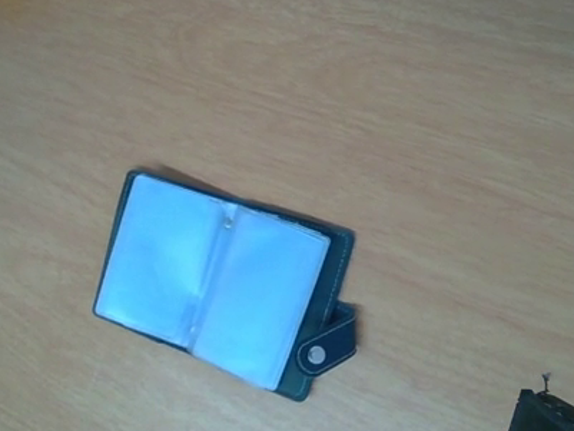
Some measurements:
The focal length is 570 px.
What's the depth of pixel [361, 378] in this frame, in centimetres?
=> Depth: 32.2 centimetres.
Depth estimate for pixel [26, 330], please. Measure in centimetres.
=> Close to 39.7 centimetres.
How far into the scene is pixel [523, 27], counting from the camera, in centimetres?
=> I'd estimate 31.3 centimetres.
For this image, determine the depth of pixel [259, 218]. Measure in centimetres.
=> 33.8 centimetres, roughly.
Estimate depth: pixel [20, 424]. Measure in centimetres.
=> The camera is 39.2 centimetres from pixel [20, 424].
